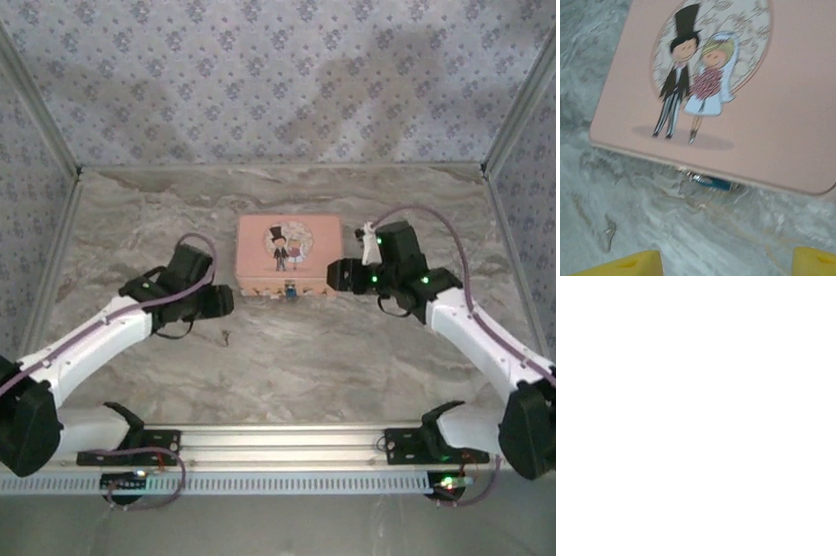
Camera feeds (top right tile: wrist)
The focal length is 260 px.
To center the gripper on the pink tin near (x=791, y=100), go left or right?
right
How far into the scene is the pink tin near (x=791, y=100), counting from the camera?
~0.169 m
vertical offset of the pink tin near (x=791, y=100) from the tool axis in the gripper's own frame?
up by 0.034 m
